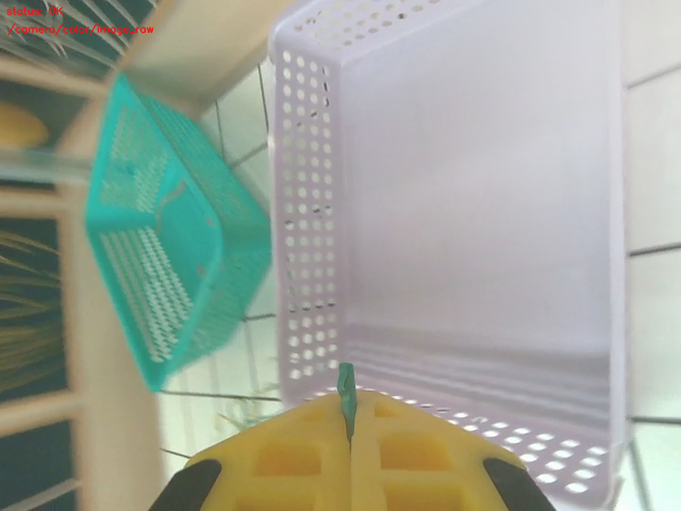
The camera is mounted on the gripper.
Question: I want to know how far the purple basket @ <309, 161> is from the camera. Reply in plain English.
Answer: Around 15 inches.

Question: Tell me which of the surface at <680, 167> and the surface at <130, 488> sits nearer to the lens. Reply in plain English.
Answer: The surface at <680, 167> is nearer the lens.

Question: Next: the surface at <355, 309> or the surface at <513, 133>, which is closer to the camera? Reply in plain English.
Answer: The surface at <513, 133> is nearer.

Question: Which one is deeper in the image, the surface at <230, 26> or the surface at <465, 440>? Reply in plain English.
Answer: the surface at <230, 26>

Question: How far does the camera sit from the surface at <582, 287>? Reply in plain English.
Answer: It's 11 inches away.

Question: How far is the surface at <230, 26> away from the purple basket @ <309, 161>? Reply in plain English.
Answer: Roughly 9 inches.

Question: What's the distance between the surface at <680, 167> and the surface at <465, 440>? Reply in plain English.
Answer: It comes to 10 inches.

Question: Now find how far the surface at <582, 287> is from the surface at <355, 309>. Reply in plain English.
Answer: 8 inches

